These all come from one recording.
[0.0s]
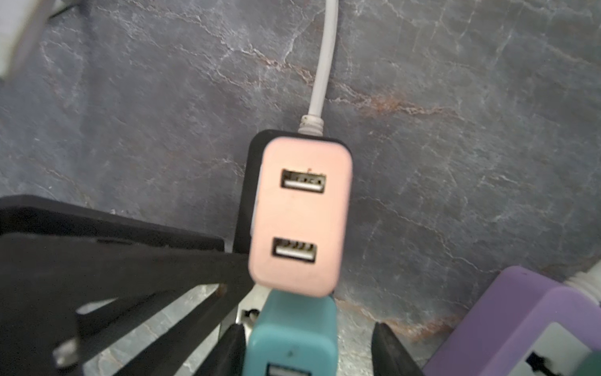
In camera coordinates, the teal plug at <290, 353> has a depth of 74 millimetres.
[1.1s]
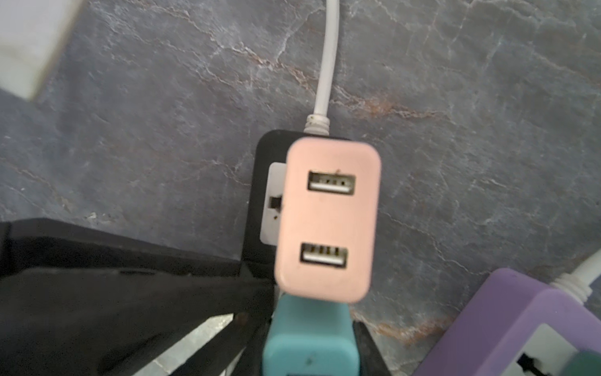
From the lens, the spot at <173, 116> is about 159 millimetres away.
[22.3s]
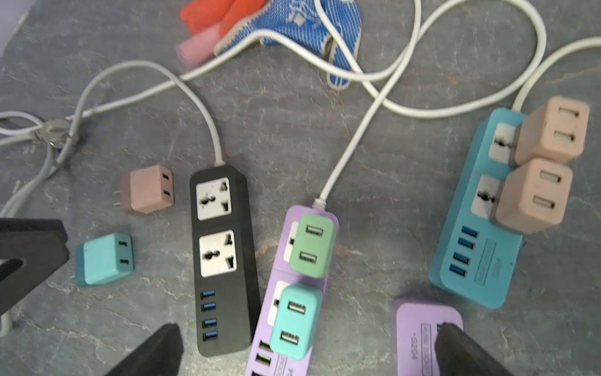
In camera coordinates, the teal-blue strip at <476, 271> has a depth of 209 millimetres.
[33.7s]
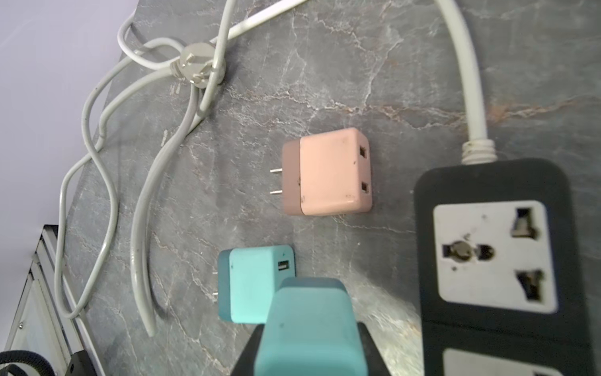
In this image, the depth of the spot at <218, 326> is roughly 207 millimetres.
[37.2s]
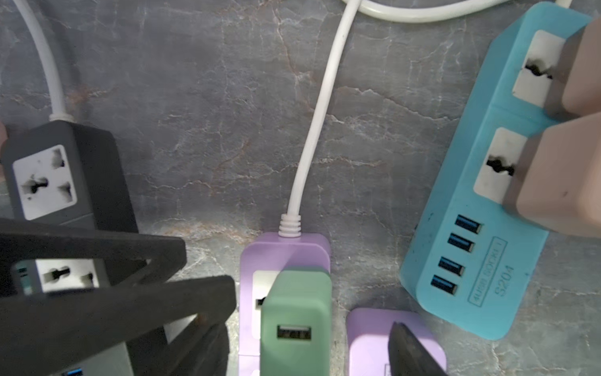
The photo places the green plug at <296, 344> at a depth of 97 millimetres.
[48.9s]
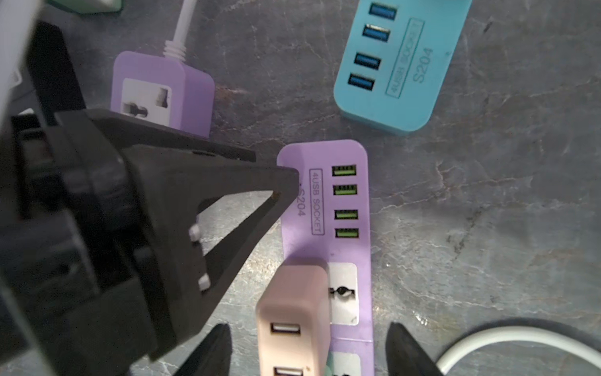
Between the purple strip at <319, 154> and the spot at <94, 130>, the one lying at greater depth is the purple strip at <319, 154>.
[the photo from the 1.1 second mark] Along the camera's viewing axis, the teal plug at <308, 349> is 70 millimetres out.
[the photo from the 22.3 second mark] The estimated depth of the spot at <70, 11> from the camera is 427 millimetres.
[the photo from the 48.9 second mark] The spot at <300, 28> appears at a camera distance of 165 millimetres.
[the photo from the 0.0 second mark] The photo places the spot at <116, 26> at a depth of 177 millimetres.
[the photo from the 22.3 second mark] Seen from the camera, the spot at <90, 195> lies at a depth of 330 millimetres.
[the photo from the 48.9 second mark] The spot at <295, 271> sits 129 millimetres from the camera.
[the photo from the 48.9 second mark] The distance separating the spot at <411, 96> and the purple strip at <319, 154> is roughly 51 millimetres.
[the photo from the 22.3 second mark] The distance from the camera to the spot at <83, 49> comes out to 399 millimetres.
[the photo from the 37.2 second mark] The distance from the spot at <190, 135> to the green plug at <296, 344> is 142 millimetres.
